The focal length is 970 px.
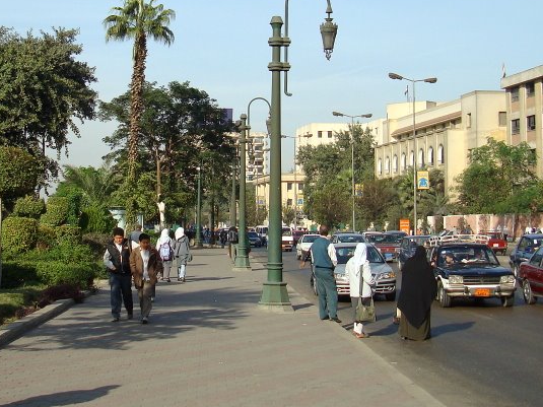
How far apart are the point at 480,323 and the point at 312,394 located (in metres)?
9.40

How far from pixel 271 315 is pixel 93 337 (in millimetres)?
5017

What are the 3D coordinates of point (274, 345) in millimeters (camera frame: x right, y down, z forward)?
(33, 2138, 14894)

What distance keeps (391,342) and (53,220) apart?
830 inches

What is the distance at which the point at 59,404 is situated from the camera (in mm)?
9724

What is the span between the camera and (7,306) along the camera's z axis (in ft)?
56.5

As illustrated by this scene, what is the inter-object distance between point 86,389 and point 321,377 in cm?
287

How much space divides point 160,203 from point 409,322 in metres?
29.9

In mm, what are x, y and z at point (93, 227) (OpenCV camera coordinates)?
(-8179, 1136, 44289)

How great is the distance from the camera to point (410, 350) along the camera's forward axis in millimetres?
15225

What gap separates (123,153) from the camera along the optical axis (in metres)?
72.7

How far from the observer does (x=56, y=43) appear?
166 feet

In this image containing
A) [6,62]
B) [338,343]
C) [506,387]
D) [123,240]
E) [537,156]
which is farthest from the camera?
[537,156]

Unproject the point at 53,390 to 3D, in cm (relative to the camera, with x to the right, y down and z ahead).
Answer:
(-239, 204, 1059)

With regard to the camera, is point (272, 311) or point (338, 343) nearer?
point (338, 343)

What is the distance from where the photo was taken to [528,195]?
2710 inches

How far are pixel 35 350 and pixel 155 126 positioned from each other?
2397 inches

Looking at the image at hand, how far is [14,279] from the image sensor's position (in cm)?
2255

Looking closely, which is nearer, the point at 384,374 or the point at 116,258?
the point at 384,374

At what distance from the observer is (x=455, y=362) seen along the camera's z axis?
45.7 ft

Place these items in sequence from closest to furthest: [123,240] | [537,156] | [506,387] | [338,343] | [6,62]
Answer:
[506,387] < [338,343] < [123,240] < [6,62] < [537,156]

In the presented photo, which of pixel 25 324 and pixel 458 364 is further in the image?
pixel 25 324

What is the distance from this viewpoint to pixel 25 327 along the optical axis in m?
16.2
